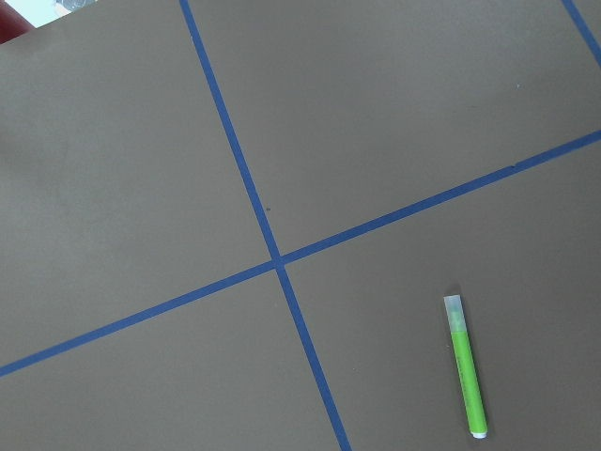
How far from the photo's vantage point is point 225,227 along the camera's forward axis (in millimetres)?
484

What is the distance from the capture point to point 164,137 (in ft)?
1.68

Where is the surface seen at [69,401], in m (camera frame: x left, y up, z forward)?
(0.252, -0.189, 0.472)

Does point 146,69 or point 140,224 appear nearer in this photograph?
point 140,224

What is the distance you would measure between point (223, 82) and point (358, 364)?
1.155ft

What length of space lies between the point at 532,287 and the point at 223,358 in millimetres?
323

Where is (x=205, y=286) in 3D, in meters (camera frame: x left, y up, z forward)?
(0.104, -0.064, 0.476)

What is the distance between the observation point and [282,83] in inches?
19.94

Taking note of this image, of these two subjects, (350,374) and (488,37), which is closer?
(350,374)

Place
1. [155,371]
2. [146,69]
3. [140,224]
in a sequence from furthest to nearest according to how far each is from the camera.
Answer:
[146,69] → [140,224] → [155,371]

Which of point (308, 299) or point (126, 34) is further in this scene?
point (126, 34)

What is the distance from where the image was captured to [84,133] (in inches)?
20.75

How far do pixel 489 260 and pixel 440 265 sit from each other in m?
0.05

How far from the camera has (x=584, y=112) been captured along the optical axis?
0.46 metres

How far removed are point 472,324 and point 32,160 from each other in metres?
0.54

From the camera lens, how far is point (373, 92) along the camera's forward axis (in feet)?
1.61

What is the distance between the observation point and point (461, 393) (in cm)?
42.6

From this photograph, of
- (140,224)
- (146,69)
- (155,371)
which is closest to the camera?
(155,371)

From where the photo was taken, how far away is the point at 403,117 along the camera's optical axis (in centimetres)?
48.1

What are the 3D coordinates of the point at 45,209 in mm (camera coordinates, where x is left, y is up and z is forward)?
(302, 21, 515)

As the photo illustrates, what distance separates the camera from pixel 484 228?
450mm

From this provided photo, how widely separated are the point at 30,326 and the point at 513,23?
64.0cm

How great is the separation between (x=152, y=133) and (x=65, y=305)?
0.722 ft
